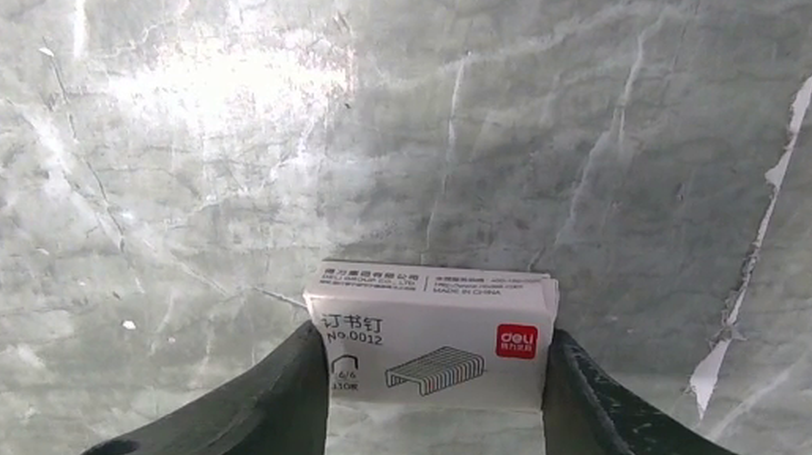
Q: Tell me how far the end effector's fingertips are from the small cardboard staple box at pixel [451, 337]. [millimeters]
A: 16 millimeters.
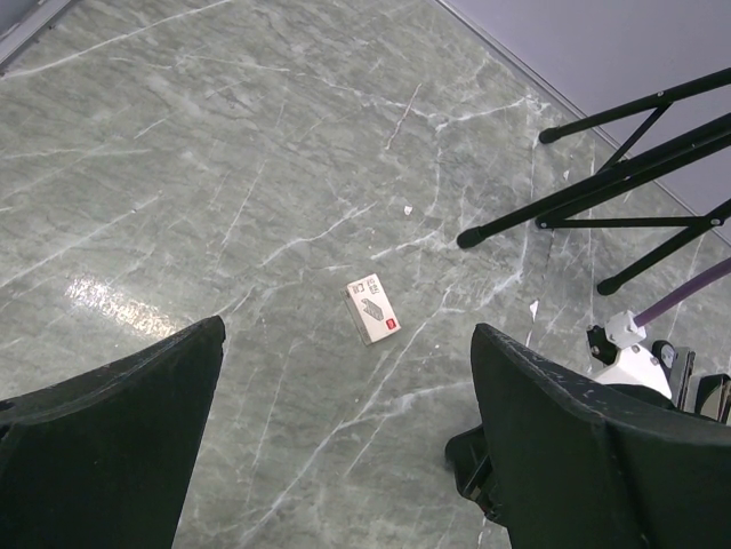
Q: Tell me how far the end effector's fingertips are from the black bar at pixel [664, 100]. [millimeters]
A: 371 millimeters.
